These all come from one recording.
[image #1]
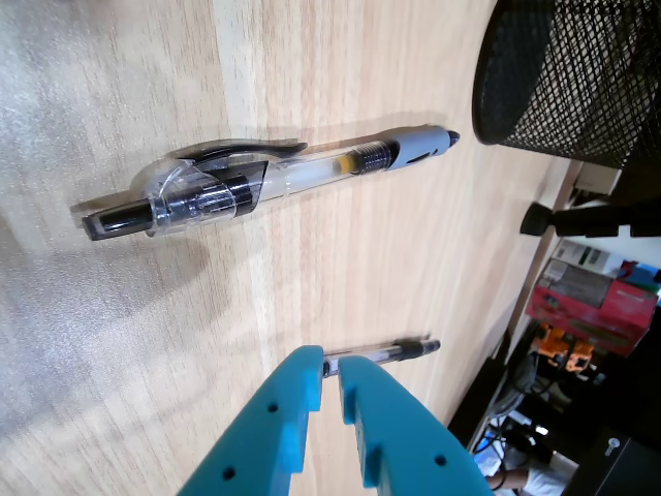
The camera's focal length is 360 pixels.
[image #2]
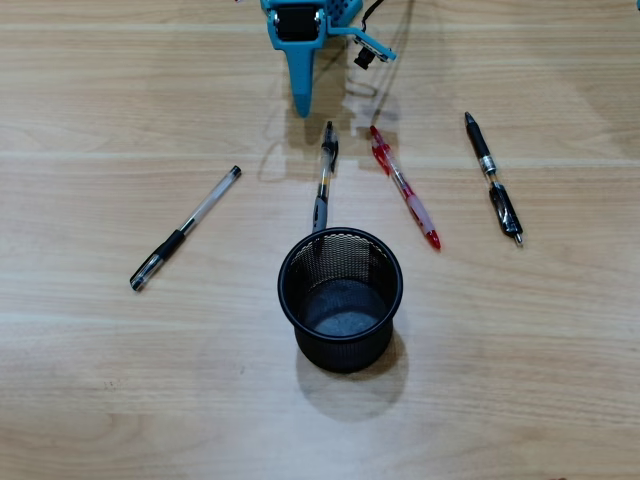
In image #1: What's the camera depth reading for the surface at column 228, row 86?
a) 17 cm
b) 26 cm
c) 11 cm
c
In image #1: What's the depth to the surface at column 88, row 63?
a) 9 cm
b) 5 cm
a
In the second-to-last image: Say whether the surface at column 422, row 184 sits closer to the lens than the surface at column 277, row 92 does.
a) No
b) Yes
a
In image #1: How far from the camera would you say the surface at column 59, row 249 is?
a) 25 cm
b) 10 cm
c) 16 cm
b
